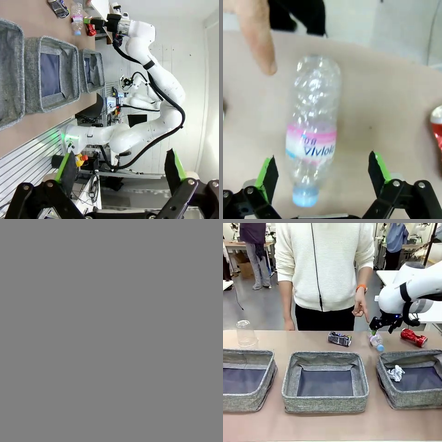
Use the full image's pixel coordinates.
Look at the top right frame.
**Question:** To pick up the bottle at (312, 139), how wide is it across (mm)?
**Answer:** 51 millimeters

